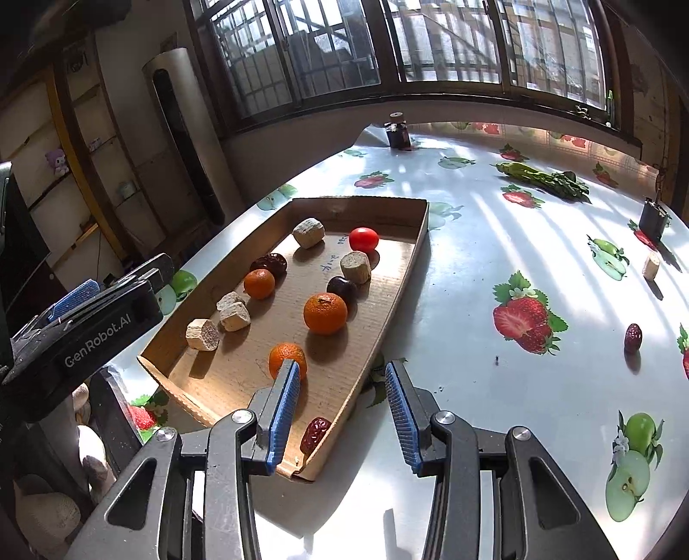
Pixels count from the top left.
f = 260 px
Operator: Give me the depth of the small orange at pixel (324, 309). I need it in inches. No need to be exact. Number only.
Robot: 8
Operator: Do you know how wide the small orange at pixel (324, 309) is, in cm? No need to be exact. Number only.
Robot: 4
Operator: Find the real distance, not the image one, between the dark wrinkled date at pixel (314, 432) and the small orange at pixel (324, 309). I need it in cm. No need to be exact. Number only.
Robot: 9
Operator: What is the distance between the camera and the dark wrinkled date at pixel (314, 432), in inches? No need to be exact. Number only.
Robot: 5
